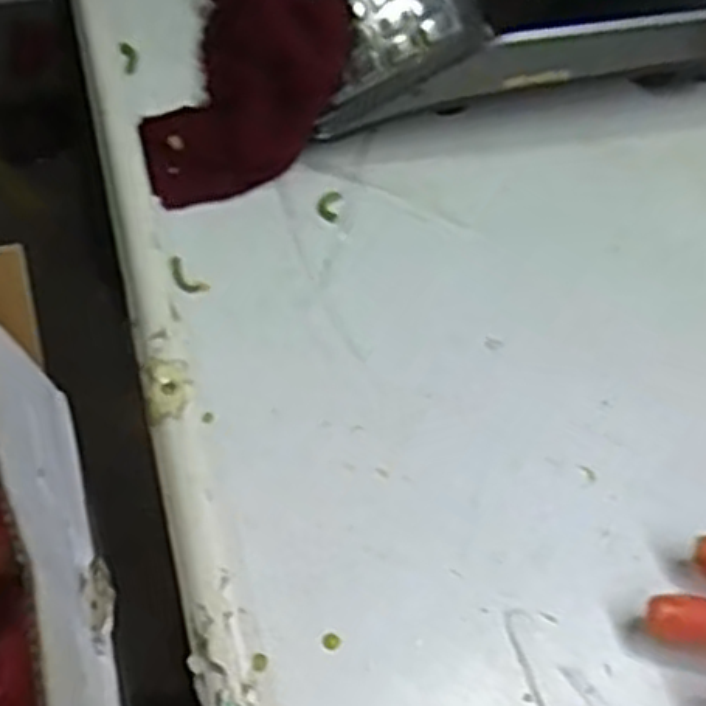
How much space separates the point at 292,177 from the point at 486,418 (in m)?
0.219

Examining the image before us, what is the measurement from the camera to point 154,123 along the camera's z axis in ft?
2.377

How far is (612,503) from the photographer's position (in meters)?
0.613

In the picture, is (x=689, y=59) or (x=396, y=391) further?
(x=689, y=59)

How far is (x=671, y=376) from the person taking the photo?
66.9cm

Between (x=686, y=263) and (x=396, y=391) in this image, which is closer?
(x=396, y=391)

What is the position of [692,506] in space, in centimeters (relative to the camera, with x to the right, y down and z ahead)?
(19.2, 9.0, 61.4)

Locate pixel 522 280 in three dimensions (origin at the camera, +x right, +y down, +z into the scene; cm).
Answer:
(10.8, -4.5, 69.9)

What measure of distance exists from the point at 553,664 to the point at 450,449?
0.137m

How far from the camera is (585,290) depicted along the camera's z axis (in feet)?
2.302

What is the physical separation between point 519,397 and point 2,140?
1.249m

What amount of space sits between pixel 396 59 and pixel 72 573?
0.401m

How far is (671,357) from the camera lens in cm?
67.8

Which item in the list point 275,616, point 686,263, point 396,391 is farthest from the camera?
point 686,263

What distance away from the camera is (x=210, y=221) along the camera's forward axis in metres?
0.700

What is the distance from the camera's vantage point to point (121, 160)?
0.693m

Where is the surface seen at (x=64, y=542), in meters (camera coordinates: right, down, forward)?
(-0.166, 0.109, 0.576)

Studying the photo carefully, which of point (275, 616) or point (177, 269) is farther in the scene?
point (177, 269)

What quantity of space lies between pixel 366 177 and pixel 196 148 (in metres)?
0.119

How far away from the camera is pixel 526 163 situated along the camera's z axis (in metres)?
0.755

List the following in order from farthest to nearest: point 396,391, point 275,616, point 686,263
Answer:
point 686,263 → point 396,391 → point 275,616

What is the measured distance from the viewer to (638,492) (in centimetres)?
61.8

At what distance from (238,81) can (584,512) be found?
14.50 inches
